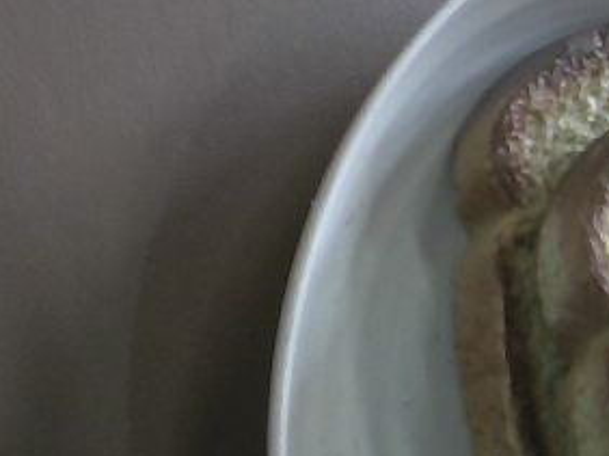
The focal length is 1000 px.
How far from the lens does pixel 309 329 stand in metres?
0.17

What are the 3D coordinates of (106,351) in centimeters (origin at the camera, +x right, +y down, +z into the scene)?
(-3.3, 2.1, 16.9)

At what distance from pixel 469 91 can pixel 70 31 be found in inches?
2.92

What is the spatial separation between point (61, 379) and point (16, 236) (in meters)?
0.03

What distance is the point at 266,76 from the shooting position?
183 mm

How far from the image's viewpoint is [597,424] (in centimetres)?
16.6

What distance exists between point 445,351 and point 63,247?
7.2 cm

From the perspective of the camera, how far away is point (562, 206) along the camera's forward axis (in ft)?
0.56

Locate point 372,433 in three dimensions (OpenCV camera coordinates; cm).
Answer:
(1.2, 3.6, 18.1)

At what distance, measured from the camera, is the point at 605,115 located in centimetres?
18.8

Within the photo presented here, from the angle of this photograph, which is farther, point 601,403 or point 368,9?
point 368,9

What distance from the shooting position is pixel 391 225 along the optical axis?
0.604 feet

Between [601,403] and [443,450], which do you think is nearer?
[601,403]

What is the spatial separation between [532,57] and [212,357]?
8.2 centimetres

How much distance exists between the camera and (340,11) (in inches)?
7.45

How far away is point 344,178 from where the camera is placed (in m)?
0.17

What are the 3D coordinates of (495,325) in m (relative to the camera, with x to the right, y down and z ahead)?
(0.033, 0.017, 0.181)

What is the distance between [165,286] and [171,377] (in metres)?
0.01

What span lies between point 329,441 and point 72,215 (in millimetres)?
58

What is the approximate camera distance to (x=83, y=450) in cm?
16.7
